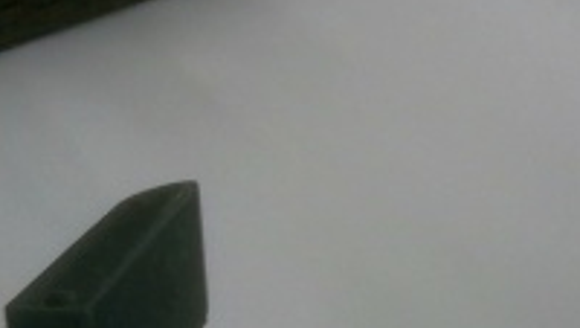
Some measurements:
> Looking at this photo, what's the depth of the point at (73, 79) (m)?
Roughly 0.366 meters.
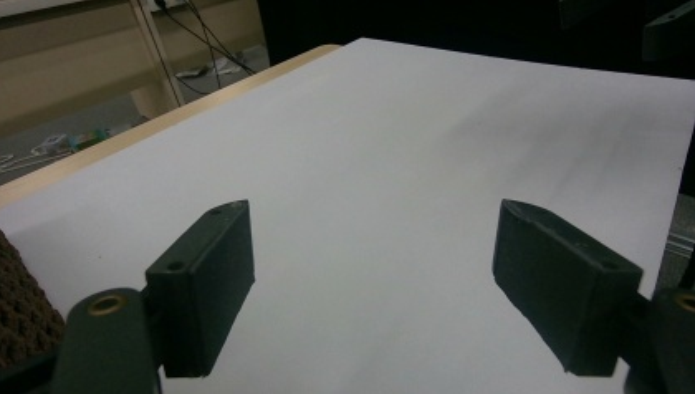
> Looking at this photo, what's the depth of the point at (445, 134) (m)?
Roughly 0.384 meters.
